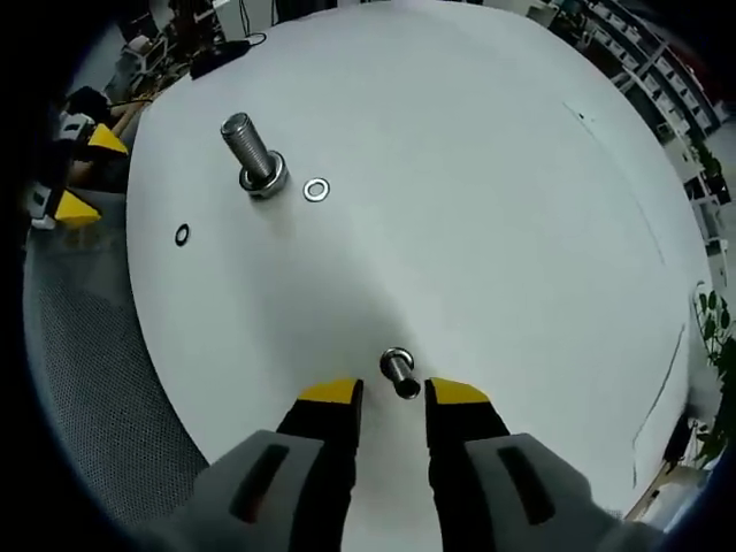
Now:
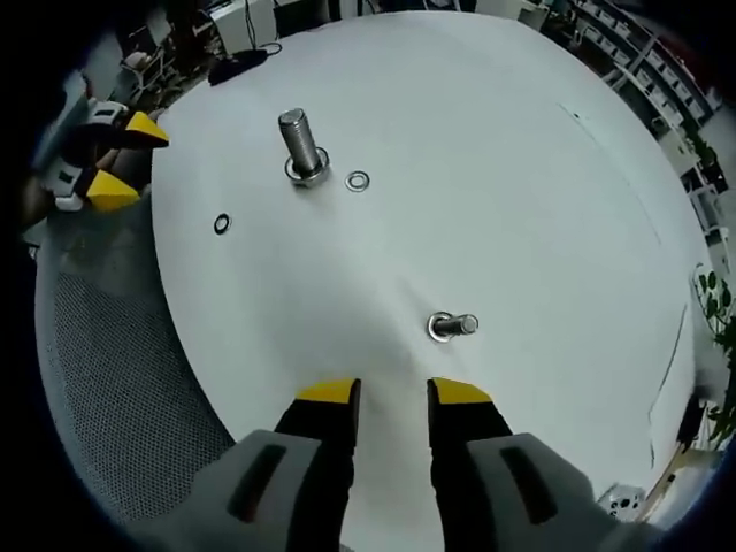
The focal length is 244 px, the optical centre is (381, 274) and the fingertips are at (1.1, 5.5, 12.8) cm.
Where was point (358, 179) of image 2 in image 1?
[317, 187]
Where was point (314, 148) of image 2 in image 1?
[267, 154]
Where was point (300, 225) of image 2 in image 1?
[254, 240]
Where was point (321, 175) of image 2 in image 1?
[276, 184]
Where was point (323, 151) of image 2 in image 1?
[279, 156]
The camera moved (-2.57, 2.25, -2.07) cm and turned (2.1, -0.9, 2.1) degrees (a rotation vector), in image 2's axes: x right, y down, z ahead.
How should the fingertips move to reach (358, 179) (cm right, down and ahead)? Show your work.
In image 1: (317, 187)
Lens distortion: small
Without the rotation = (317, 187) rotated by (-2.1, 0.9, -2.1) degrees = (319, 200)
Disparity in x = 319 - 358 = -39 px
Pixels from centre = 319 - 381 = -62 px
Depth = (focal length · move right - pixels from centre · move ahead) / disparity = (244 · (-2.57) - (-62) · (-2.07)) / (-39) = (-627.08 - 128.34) / (-39) = -755.42 / (-39) = 19.4 cm
Right of the camera ≈ -2.0 cm
Down from the camera ≈ -8.1 cm
Offset = (right, down, depth) - fingertips = (-2.0, -8.1, 19.4) - (1.1, 5.5, 12.8) = (-3.1, -13.6, 6.6) cm
If I closed now, would that point be between the fingertips? no
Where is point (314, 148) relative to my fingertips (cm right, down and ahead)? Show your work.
In image 1: (267, 154)
Lens distortion: too large to triangulate
Depth by eye ≈ 15.6 cm
Right of the camera ≈ -4.9 cm
Down from the camera ≈ -9.2 cm
Offset = (right, down, depth) - fingertips = (-4.9, -9.2, 15.6) - (1.1, 5.5, 12.8) = (-6.0, -14.7, 2.8) cm
If I closed now, would that point be between the fingertips? no
